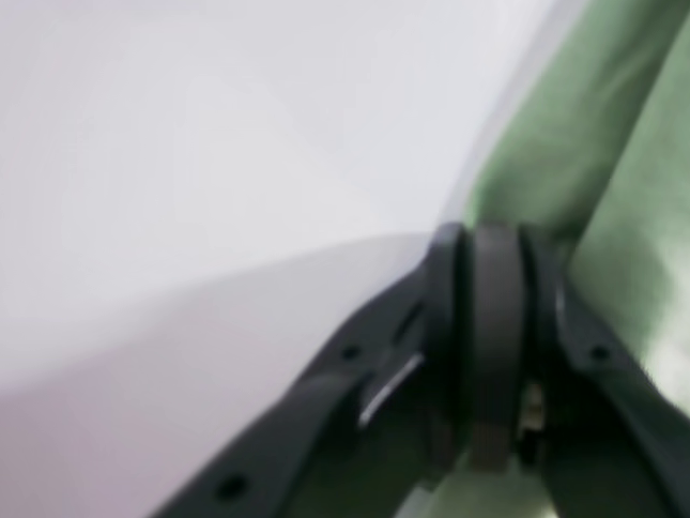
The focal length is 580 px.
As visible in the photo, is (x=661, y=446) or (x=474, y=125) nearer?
(x=661, y=446)

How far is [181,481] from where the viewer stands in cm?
12.4

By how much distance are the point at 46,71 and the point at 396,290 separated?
0.067m

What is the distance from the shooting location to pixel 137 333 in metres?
0.119

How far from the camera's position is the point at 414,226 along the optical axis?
111 millimetres

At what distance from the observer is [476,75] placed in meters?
0.105

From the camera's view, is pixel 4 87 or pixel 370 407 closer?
pixel 370 407

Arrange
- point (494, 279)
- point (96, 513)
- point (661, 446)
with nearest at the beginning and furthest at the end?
point (661, 446)
point (494, 279)
point (96, 513)

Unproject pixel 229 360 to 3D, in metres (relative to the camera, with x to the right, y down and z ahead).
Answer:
(-0.021, 0.020, 0.119)

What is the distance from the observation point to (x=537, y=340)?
0.088 m

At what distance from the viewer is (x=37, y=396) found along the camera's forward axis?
0.404 ft

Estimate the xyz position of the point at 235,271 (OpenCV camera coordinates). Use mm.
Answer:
(-19, 3, 115)

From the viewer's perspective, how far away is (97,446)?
124 mm

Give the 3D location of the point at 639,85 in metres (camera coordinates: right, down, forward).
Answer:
(0.056, -0.034, 0.105)

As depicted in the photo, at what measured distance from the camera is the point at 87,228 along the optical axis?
0.116 meters

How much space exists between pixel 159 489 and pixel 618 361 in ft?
0.311

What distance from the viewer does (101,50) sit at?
0.360 feet

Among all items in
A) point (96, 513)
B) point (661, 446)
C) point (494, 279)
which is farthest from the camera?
point (96, 513)

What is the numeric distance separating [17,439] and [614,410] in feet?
0.365

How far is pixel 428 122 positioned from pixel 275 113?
2.7 centimetres

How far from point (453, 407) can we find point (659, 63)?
7.6 centimetres
